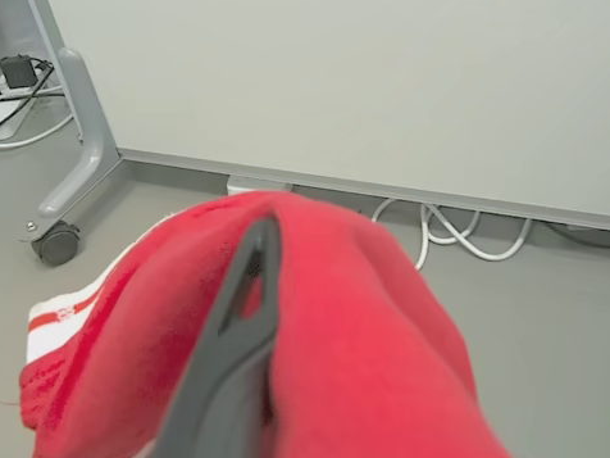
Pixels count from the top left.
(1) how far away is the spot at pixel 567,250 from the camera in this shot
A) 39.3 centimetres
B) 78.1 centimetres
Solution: B
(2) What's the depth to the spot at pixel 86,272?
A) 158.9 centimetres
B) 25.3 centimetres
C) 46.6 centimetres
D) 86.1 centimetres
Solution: D
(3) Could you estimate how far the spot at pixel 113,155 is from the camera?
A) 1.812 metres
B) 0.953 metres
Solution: B
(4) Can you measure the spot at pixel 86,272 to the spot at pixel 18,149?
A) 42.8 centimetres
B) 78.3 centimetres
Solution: A
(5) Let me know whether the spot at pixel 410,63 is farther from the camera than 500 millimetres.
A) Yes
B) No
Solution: A
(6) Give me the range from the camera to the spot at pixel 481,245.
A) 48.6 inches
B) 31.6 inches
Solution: B
